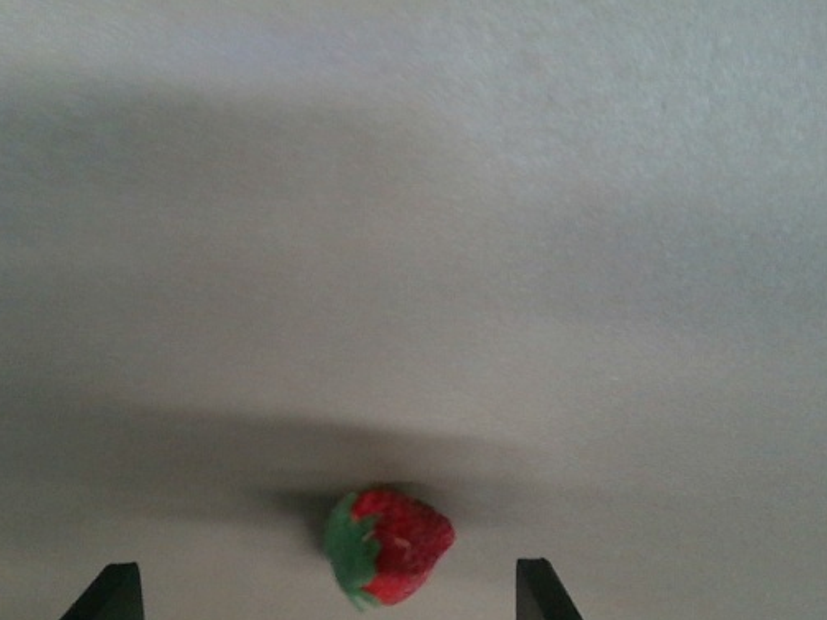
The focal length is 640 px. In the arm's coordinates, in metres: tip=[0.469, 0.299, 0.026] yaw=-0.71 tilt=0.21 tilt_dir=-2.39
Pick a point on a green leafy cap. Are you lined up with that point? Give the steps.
Green leafy cap: pixel (351, 551)
Where the gripper would land: (334, 540)
Gap right in the picture ≈ 0.005 m
Gap up in the picture ≈ -0.001 m
Picture right, in the arm's axes = (cos(yaw), sin(yaw)) = (cos(-0.71), sin(-0.71)) = (0.758, -0.652)
Picture up, in the arm's axes = (-sin(yaw), cos(yaw)) = (0.652, 0.758)
Move = gap right * picture right + gap up * picture up = 0.005 * (0.758, -0.652) + (-0.001) * (0.652, 0.758) = (0.003, -0.004) m
New position = tip + move = (0.469, 0.299) + (0.003, -0.004) = (0.472, 0.295) m
Length of the move = sqrt(0.003^2 + (-0.004)^2) = 0.005 m
Lined up (within 0.02 m)? 0.005 < 0.02, so yes
